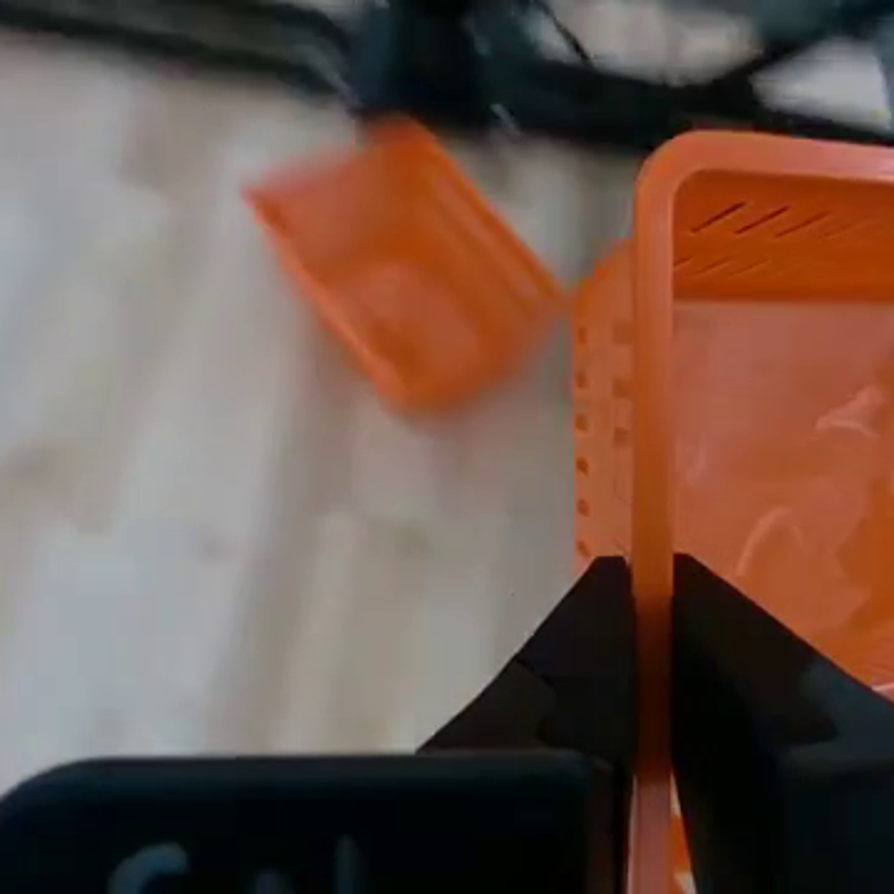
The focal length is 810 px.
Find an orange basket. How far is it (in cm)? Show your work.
Pixel: (430, 289)
Opposite edges: (327, 162), (497, 375)
Size in the image = √((497 - 327)² + (375 - 162)²) = 273 px
Actual size ≈ 15.7 cm
Distance from the camera = focal length × actual size / size in the image = 810 × 15.7 / 273 = 46.6 cm
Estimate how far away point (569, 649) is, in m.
0.08
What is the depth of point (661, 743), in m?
0.09
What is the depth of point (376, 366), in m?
0.40
